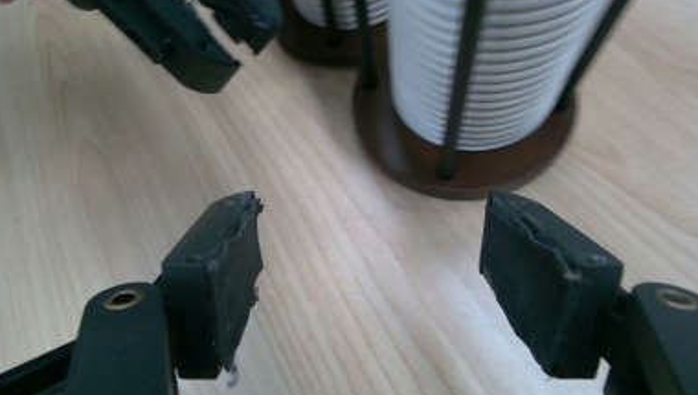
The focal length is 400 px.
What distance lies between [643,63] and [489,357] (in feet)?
0.555

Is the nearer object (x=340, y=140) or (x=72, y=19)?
(x=340, y=140)

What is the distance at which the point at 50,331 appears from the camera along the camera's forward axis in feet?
0.617

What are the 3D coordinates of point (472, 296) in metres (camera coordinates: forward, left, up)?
(0.169, -0.052, -0.042)

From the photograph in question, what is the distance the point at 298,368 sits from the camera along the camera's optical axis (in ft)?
0.544

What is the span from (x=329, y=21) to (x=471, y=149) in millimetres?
100

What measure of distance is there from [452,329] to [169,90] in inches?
8.33

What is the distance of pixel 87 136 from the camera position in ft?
0.783

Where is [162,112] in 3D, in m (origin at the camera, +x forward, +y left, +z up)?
(0.238, 0.113, 0.051)

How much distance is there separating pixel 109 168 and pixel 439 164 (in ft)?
0.608

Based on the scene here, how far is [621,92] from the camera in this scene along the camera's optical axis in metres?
0.200

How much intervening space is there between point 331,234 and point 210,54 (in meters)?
0.094

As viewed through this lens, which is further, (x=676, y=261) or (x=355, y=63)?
(x=355, y=63)

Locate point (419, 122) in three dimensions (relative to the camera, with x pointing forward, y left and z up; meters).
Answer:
(0.183, -0.032, 0.034)

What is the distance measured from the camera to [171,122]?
23.4cm

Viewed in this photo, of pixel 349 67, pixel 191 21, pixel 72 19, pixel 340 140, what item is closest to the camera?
pixel 191 21

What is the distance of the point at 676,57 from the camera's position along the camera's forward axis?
0.671ft

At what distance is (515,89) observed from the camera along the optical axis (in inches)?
5.89

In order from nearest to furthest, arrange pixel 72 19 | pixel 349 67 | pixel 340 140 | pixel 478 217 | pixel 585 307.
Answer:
pixel 585 307
pixel 478 217
pixel 340 140
pixel 349 67
pixel 72 19

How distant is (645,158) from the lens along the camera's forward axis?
184 mm

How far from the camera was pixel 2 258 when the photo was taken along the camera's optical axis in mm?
210

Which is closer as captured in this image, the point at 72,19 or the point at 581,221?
the point at 581,221

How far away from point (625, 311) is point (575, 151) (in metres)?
0.144
